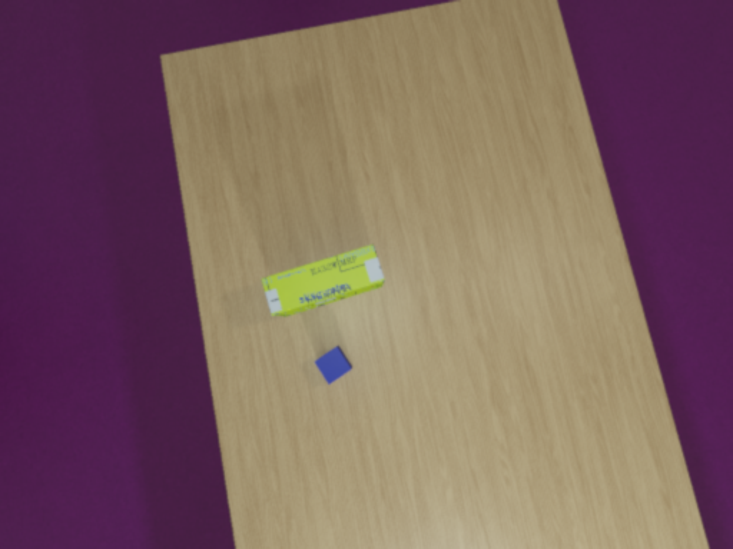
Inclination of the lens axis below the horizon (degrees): 83
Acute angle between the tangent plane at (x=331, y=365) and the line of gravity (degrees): 90
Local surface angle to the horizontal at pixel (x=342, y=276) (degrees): 0
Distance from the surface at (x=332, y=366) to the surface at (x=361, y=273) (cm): 16
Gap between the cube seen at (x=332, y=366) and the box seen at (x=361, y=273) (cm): 7
